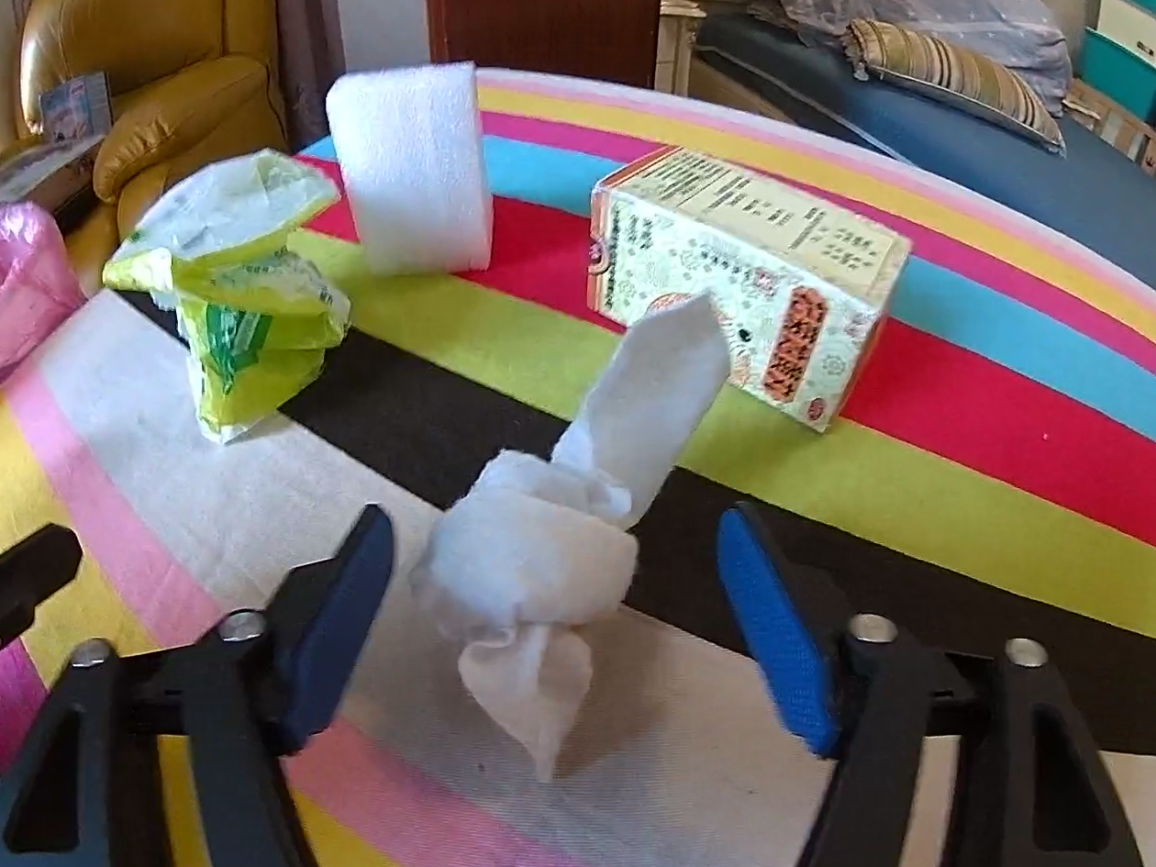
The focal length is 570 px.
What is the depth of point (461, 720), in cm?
11.0
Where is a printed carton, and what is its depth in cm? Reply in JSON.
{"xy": [747, 282], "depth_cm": 15.6}
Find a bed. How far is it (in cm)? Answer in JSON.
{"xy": [967, 135], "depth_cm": 81.5}
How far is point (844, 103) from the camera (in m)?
1.024
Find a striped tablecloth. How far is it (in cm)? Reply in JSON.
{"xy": [967, 502], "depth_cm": 14.4}
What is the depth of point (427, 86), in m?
0.172
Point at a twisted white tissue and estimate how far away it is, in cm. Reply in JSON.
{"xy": [545, 548], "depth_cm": 10.2}
